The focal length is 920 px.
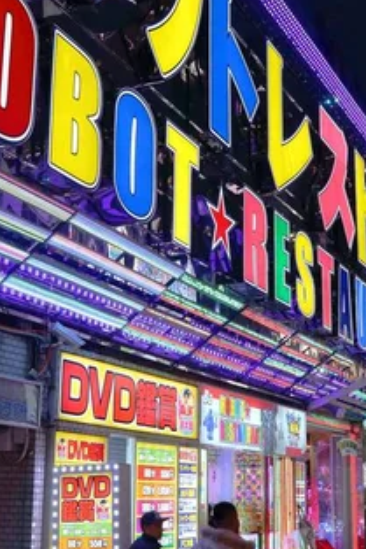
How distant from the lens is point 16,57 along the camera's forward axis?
29.6 feet

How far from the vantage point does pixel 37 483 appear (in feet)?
35.8

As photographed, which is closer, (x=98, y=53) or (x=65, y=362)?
(x=65, y=362)

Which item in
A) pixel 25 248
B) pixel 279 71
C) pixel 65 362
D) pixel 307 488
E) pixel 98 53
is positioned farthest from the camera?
pixel 307 488

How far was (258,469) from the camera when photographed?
1891 centimetres

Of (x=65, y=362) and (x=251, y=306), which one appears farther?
(x=251, y=306)

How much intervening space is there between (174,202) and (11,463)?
4016 mm

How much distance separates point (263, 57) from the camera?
18618 mm

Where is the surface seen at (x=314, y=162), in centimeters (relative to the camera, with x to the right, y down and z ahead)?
(301, -257, 2115)

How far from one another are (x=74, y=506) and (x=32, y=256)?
115 inches

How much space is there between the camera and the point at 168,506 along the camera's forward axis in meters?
14.3

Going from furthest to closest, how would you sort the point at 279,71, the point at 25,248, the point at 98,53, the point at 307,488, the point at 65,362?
the point at 307,488 → the point at 279,71 → the point at 98,53 → the point at 65,362 → the point at 25,248

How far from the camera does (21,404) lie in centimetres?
1061

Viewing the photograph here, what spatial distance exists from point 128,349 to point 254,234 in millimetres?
3486

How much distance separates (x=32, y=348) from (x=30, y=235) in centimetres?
204

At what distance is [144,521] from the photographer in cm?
947

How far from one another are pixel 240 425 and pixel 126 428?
4.48 m

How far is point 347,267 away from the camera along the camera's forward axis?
21.8 metres

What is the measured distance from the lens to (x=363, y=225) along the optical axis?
23.5m

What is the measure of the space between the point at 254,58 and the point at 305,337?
5.52 m

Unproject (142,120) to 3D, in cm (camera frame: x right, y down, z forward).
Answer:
(-51, -195, 1167)

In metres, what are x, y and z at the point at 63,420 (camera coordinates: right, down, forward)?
(-1.46, 1.78, 11.30)
